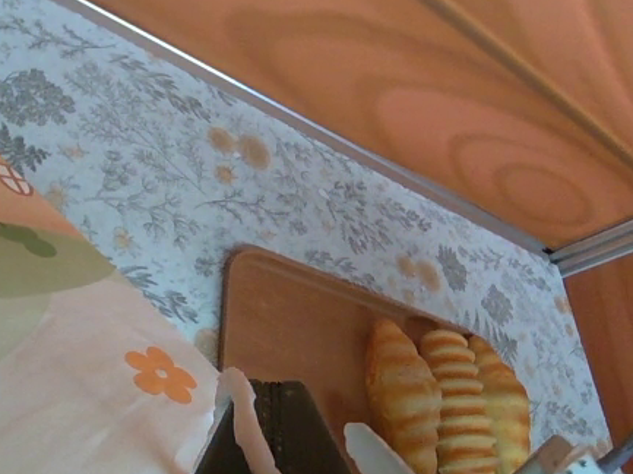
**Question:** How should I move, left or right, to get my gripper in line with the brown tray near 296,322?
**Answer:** right

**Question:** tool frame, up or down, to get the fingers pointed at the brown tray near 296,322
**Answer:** down

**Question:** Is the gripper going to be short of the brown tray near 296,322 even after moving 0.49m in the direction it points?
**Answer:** no

